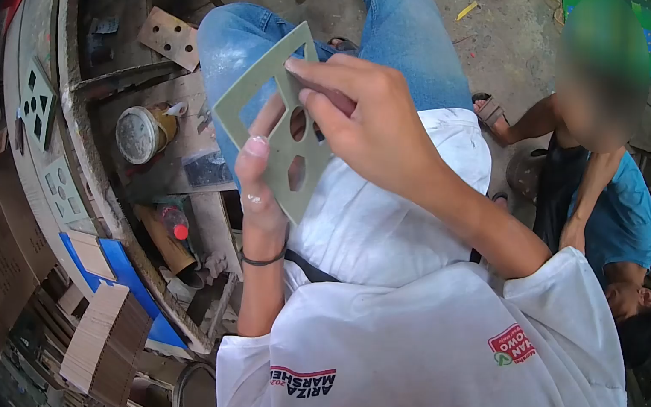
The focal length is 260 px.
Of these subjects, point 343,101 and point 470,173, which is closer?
point 343,101

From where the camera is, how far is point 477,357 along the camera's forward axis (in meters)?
0.162

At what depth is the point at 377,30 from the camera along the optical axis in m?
0.318

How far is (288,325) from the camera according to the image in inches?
10.90

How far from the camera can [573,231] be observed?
408 millimetres

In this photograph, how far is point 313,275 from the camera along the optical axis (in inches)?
12.04

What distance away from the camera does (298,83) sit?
0.621 feet

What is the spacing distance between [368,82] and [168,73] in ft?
2.074

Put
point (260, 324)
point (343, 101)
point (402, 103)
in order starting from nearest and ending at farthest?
point (402, 103)
point (343, 101)
point (260, 324)

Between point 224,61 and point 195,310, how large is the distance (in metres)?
0.904

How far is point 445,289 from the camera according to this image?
24.2 cm

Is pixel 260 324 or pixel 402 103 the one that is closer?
pixel 402 103

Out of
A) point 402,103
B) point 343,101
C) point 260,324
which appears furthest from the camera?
point 260,324

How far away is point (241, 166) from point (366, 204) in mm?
163

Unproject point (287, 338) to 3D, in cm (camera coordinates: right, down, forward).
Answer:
(-4.5, 15.0, 26.5)

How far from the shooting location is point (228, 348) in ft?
0.977

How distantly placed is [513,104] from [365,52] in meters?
0.809

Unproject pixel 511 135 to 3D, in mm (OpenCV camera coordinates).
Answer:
(642, -243, 726)

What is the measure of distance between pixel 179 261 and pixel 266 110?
0.611 metres

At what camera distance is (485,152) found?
302 millimetres

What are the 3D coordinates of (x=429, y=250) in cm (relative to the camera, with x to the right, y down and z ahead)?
(11.2, 5.2, 26.7)

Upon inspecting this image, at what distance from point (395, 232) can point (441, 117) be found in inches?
6.01
